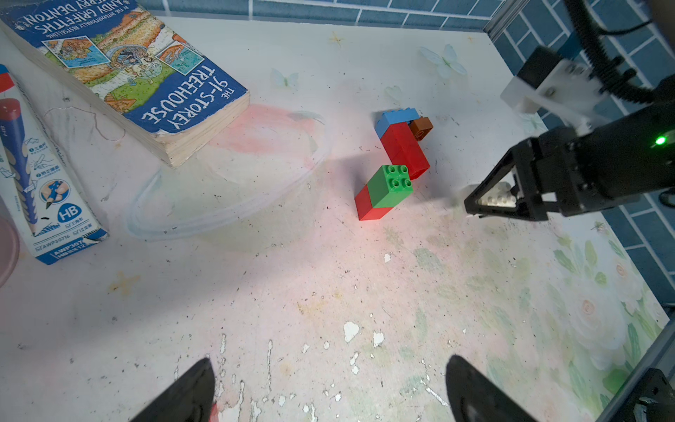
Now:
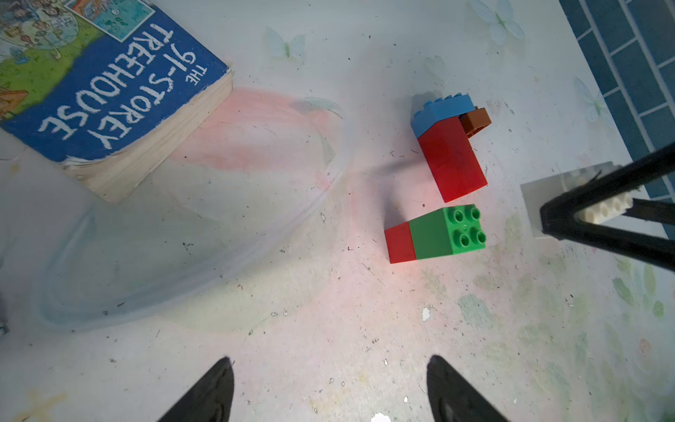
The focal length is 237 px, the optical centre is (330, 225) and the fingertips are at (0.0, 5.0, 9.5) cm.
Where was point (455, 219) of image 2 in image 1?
[390, 171]
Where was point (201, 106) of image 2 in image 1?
[230, 111]
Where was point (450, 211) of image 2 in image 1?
[386, 167]
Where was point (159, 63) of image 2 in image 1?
[206, 86]
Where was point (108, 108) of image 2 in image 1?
[177, 109]
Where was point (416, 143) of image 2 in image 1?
[378, 142]
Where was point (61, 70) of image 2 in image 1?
[153, 89]
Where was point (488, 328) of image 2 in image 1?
[439, 274]
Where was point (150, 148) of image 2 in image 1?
[199, 133]
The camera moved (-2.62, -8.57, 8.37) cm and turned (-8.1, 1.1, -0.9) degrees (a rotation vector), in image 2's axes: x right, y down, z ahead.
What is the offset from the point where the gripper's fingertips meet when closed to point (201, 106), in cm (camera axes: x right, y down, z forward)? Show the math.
Match in image 1: (230, 111)
Lens distortion: small, but non-square pixels can throw off triangulation
Depth ≈ 18.6 cm
Right of the camera ≈ -10.1 cm
Down from the camera ≈ -8.8 cm
From the fingertips = (right, down, depth) − fingertips = (-10.1, -8.8, 18.6) − (0.0, 5.0, 9.5) = (-10.1, -13.8, 9.1) cm
Would the fingertips close on that exact spot? no
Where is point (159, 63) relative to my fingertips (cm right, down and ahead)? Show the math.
Match in image 1: (206, 86)
Lens distortion: small
With the camera's turn undone = (206, 86) rotated by (8.1, -1.1, 0.9) degrees = (190, 32)
Shift in x = 190 − 159 = 31 px
Pixels from centre = 190 − 330 = -140 px
Depth = (focal length × move right − pixels from centre × move ahead) / shift = (237 × (-2.62) − (-140) × 8.37) / 31 = (-620.94 − (-1171.8)) / 31 = 550.86 / 31 = 17.8 cm
Right of the camera ≈ -12.9 cm
Down from the camera ≈ -11.5 cm
From the fingertips = (right, down, depth) − fingertips = (-12.9, -11.5, 17.8) − (0.0, 5.0, 9.5) = (-12.9, -16.5, 8.3) cm
Would the fingertips close on that exact spot? no
